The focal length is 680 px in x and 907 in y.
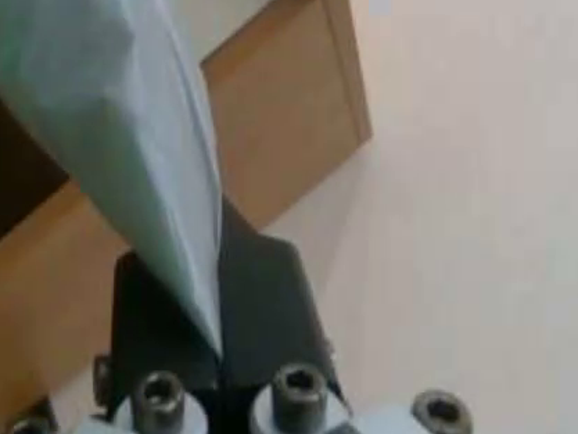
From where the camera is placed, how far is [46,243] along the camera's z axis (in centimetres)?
36.9

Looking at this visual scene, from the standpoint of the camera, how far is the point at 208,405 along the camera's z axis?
9.9 centimetres

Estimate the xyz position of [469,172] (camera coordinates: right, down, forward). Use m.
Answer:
(0.155, -0.031, 0.644)

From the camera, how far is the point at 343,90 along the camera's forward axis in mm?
486

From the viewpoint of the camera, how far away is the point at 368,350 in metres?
0.644

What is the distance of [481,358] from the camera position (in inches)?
24.80

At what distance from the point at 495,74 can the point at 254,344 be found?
0.584m

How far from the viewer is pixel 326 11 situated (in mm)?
360

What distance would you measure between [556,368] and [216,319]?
22.27 inches

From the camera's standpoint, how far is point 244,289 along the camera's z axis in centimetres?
11.5

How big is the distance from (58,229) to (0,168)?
36.5 cm

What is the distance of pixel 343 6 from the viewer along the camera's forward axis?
1.209ft

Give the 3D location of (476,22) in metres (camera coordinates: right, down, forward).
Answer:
(0.166, -0.134, 0.654)

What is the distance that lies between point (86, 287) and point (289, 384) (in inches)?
15.95

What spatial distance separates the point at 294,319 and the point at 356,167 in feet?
1.817

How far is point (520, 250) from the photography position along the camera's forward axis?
63.2 cm

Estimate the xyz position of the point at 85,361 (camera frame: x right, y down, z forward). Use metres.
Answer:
(-0.201, 0.108, 0.650)

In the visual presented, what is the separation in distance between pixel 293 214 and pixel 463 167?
6.09 inches
